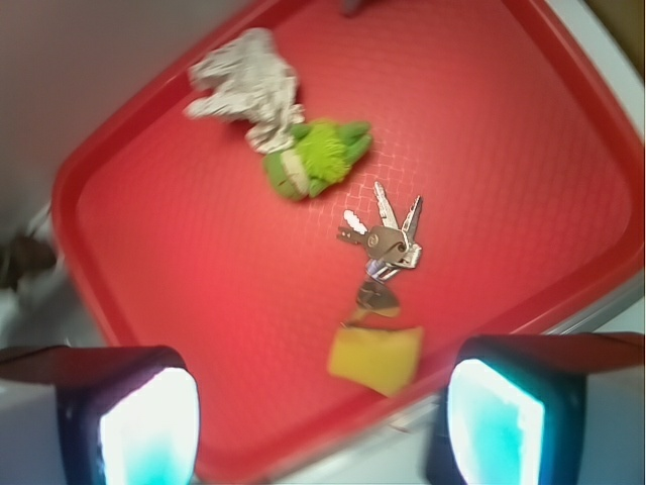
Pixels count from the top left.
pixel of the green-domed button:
no green-domed button visible
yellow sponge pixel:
(375, 358)
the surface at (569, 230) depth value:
207 millimeters
